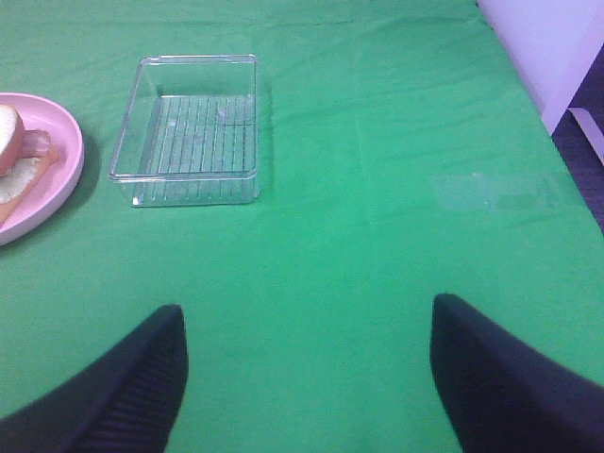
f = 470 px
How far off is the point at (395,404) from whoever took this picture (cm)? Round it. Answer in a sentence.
It's 34 centimetres away.
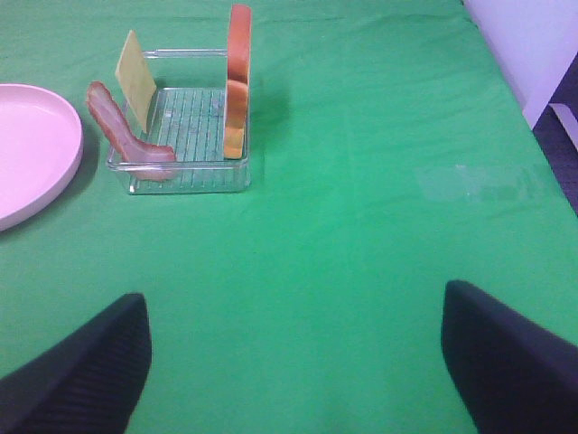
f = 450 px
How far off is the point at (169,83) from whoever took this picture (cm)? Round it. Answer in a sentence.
It's 56 centimetres away.
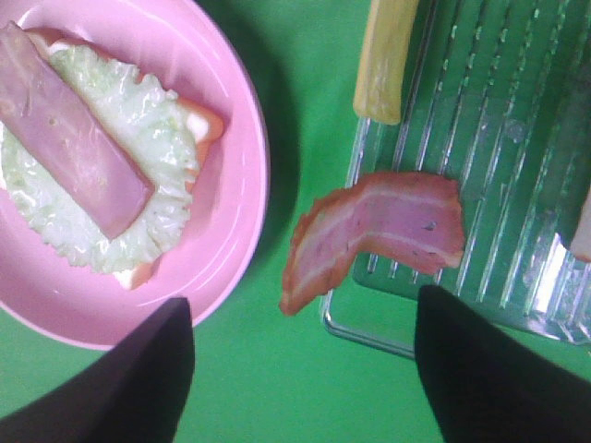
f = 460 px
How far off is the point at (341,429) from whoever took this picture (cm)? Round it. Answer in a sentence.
It's 27 centimetres away.
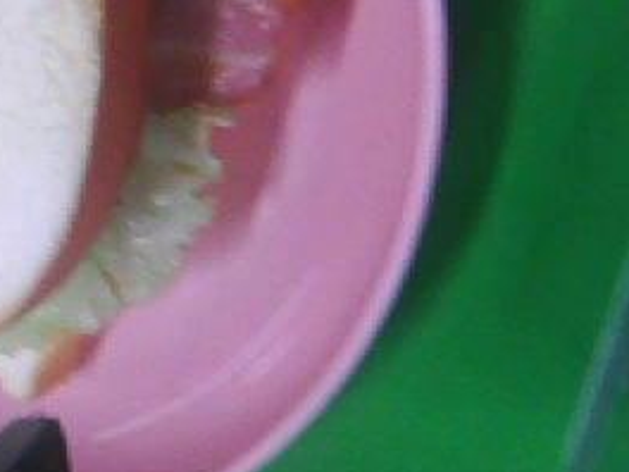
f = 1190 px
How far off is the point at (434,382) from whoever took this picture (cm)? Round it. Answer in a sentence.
It's 25 centimetres away.
